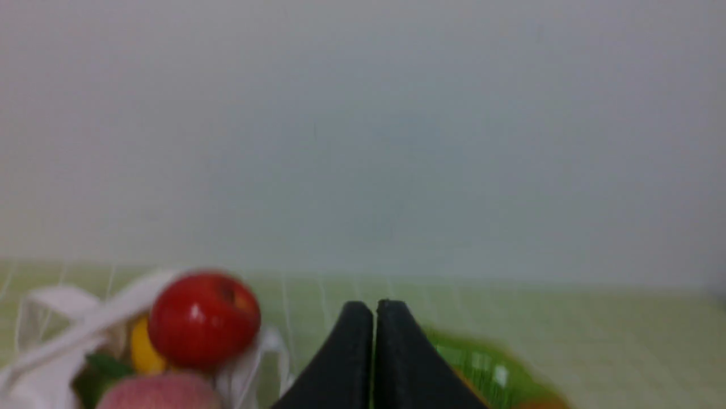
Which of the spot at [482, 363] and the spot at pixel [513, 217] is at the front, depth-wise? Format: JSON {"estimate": "spot at [482, 363]"}
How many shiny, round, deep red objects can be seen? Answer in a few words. Just one.
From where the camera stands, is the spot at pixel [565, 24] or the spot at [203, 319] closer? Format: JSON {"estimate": "spot at [203, 319]"}
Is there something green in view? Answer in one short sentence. Yes, there is something green in view.
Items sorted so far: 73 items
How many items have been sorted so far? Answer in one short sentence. So far, 73 items have been sorted.
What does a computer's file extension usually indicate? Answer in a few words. The type of file.
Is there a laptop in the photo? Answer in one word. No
